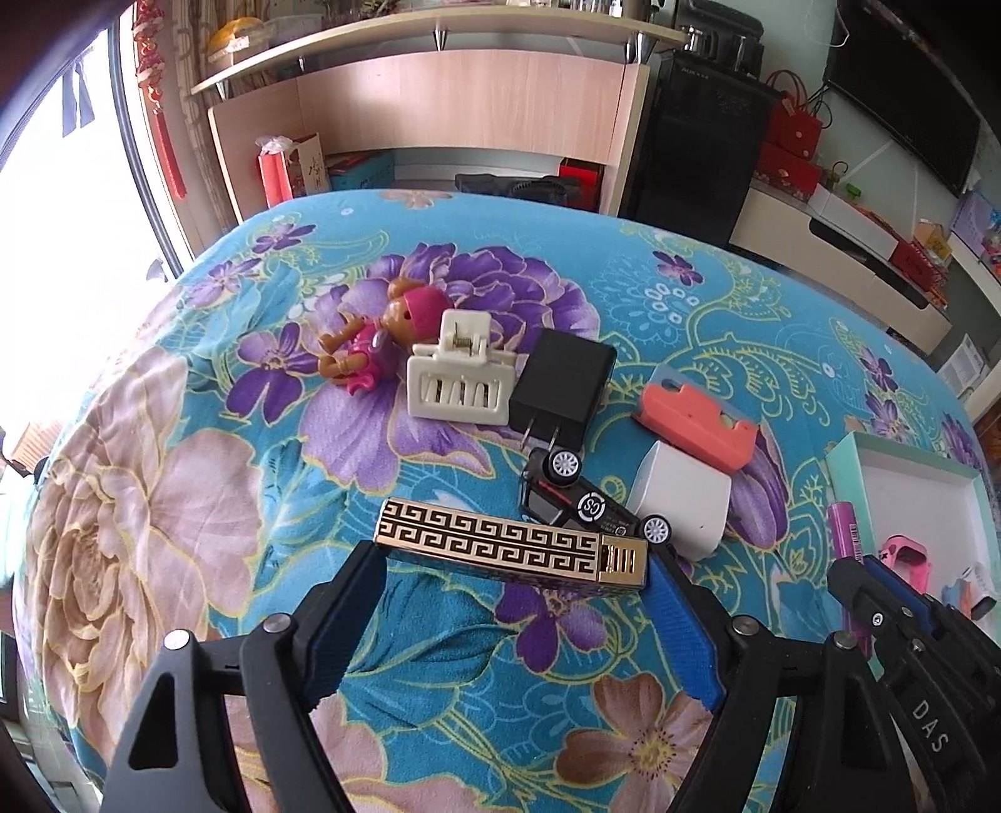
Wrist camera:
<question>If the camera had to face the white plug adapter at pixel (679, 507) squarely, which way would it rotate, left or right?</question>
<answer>Right</answer>
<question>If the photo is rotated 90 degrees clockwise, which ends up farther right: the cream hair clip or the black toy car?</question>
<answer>The cream hair clip</answer>
